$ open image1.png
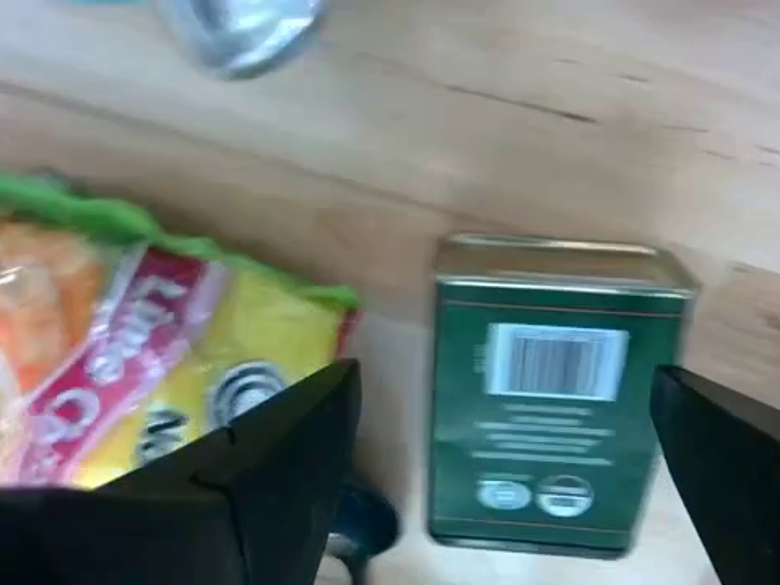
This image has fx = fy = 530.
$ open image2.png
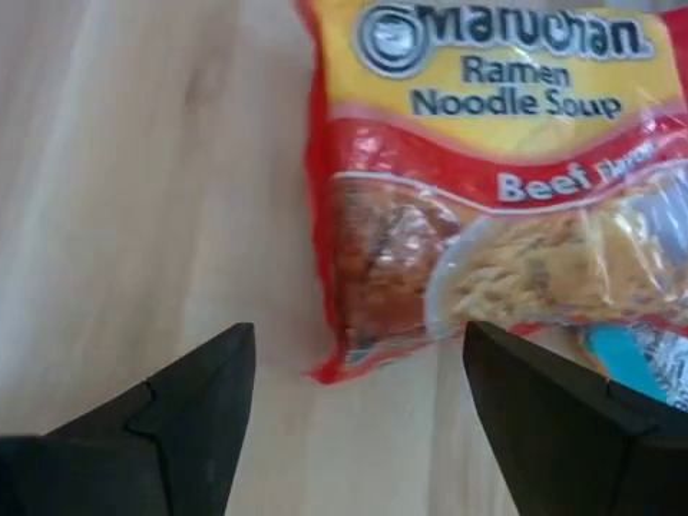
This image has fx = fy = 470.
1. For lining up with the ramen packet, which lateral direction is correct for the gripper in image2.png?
right
